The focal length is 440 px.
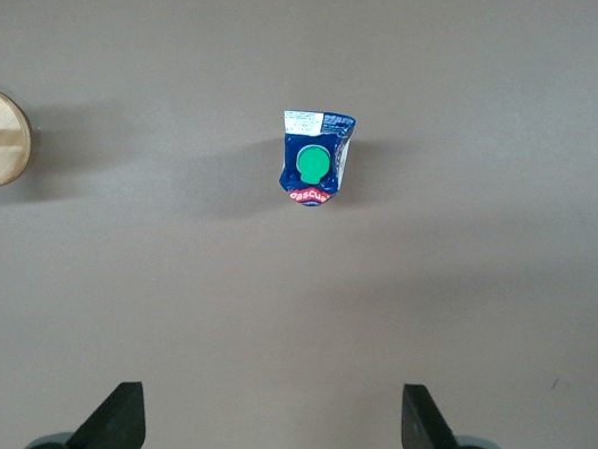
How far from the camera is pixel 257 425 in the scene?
2.115ft

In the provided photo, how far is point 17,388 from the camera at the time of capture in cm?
63.5

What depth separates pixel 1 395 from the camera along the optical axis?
0.635 metres

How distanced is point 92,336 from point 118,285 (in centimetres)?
8.7

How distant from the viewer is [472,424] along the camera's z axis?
649mm

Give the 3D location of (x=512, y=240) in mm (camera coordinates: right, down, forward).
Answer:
(305, 24, 624)

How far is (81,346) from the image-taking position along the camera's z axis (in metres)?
0.631

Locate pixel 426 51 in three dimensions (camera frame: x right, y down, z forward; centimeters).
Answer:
(17.1, -23.3, 60.1)

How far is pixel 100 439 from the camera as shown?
0.117m

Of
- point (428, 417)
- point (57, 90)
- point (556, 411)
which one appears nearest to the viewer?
point (428, 417)

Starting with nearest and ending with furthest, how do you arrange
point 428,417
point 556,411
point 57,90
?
point 428,417 → point 57,90 → point 556,411

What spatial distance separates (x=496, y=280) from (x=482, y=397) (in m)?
0.180

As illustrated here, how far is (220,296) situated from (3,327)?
1.046 ft

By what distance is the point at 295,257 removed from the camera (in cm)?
62.3

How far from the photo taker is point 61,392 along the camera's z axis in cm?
63.6

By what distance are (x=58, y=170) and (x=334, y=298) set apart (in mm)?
424

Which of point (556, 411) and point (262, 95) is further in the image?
point (556, 411)

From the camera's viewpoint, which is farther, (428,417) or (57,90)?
(57,90)

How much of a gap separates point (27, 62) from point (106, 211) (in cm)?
22.0

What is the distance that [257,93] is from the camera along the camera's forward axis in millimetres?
604

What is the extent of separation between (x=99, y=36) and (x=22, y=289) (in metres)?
0.368

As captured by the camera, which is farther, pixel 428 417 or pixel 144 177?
pixel 144 177

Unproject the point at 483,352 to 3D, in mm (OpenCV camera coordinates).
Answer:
(274, 189, 639)
